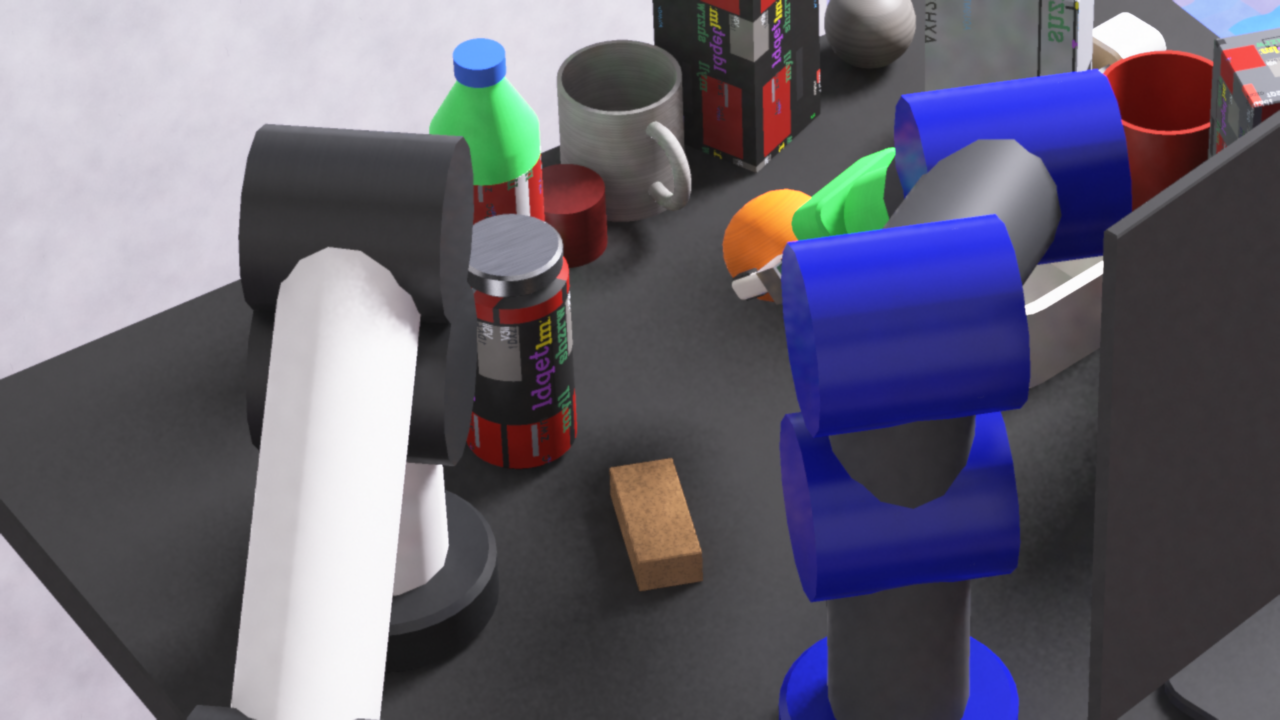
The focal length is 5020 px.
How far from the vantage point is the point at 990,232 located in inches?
95.71

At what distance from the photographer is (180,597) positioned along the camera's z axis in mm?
2760

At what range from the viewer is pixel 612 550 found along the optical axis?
9.115 ft

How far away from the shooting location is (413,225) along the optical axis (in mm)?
2553

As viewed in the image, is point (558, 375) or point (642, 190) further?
point (642, 190)

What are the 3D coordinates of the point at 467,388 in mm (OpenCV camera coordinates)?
(-91, 15, 2664)

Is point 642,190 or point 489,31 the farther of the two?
point 489,31

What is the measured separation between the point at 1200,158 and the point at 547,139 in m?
0.72

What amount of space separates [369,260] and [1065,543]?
1.490ft

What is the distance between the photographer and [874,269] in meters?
2.41

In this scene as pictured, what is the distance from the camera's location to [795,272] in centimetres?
243.2

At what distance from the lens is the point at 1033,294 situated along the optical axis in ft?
9.62

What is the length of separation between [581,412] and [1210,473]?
53.4 cm

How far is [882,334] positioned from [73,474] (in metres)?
0.62

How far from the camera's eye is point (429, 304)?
2.57m

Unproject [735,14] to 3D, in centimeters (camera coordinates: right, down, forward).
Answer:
(5.6, -20.4, 296.6)

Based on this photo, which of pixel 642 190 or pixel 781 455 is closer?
pixel 781 455
